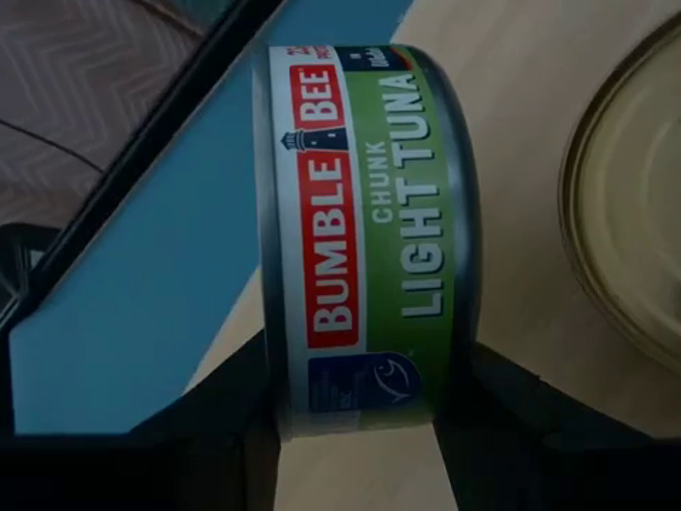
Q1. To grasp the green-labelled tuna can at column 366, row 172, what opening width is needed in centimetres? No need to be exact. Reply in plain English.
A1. 4 cm wide.

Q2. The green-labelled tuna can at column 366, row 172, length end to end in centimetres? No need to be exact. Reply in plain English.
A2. Around 7 cm, longest side.

